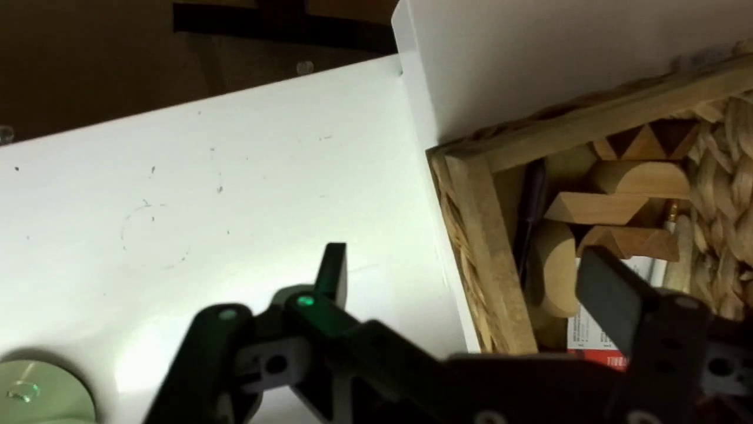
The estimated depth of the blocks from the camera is 0.293m.
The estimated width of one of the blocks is 0.021m.
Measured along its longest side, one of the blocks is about 0.061m.
